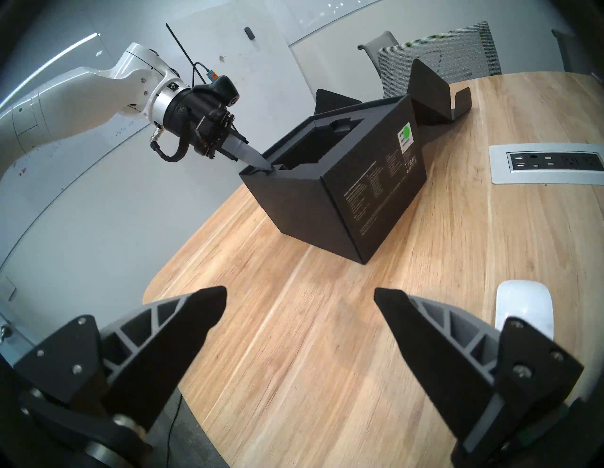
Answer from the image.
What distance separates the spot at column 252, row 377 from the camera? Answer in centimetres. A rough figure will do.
28
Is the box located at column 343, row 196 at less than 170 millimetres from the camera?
No
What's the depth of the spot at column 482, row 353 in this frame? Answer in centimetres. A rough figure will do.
6
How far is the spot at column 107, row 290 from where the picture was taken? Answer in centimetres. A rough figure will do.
151
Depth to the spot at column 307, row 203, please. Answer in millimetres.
307
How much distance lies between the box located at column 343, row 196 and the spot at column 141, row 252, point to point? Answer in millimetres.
1920
